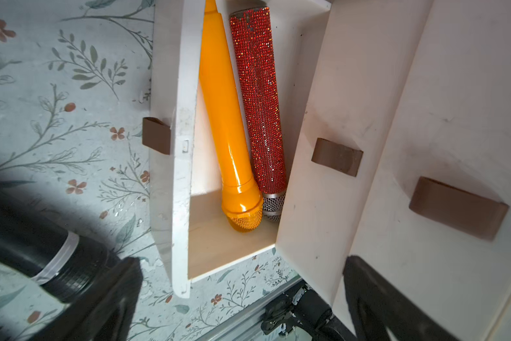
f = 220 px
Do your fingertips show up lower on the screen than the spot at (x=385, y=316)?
no
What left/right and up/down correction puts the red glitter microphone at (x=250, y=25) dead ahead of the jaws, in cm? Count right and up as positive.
+0.3, +8.8
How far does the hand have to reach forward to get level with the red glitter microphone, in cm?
15.6
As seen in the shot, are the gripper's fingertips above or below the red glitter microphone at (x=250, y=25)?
below
